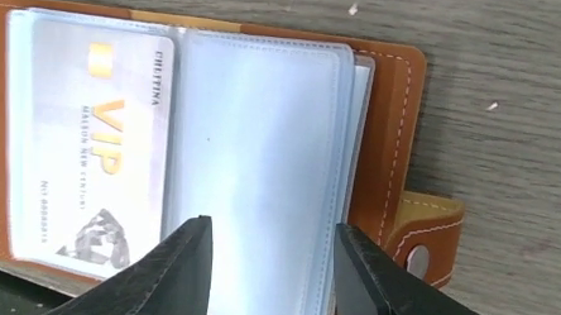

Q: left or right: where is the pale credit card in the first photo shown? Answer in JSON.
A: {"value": "left"}
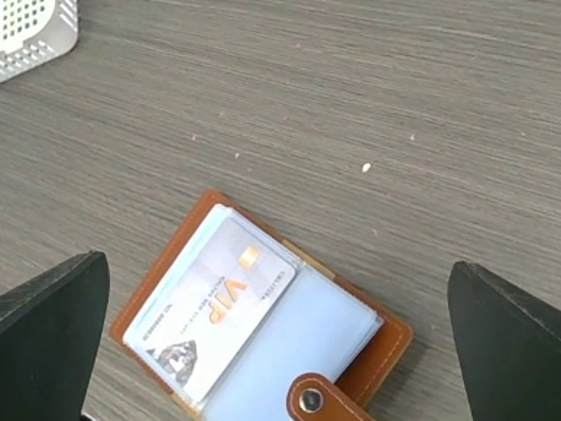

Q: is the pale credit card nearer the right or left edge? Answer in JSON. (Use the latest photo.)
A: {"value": "left"}
